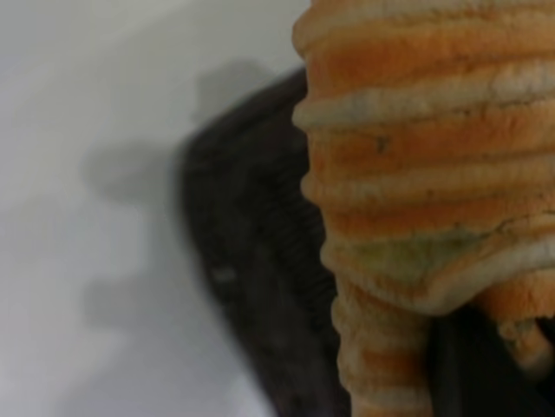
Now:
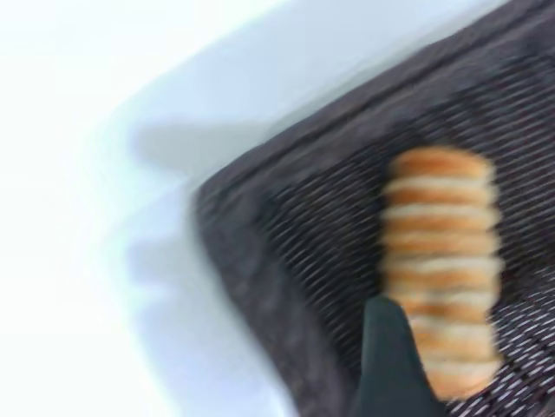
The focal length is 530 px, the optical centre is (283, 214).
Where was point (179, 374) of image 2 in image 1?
[147, 395]
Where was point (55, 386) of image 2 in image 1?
out of view
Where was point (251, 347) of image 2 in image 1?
[233, 358]
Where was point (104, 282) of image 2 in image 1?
[54, 287]
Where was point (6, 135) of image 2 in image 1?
out of view
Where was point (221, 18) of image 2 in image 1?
out of view
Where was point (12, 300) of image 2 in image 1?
out of view
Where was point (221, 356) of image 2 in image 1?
[197, 370]
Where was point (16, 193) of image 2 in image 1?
out of view
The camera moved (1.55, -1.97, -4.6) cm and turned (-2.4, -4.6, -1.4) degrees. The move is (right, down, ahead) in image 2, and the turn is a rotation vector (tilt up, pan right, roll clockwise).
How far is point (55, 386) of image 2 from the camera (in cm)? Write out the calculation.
Same point in image 1: out of view, so can't triangulate
Estimated depth ≈ 35.0 cm
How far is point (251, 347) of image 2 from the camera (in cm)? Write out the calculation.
Same point in image 1: (233, 358)
Lens distortion: small
Corrected for the turn = (233, 358) rotated by (2.4, 4.6, 1.4) degrees = (273, 333)
Shift in x = 273 - 251 = 22 px
Pixels from centre = 273 - 283 = -10 px
Depth = (focal length × move right - pixels from centre × move ahead) / shift = (530 × 1.55 - (-10) × (-4.6)) / 22 = (821.5 - 46) / 22 = 775.5 / 22 = 35.2 cm
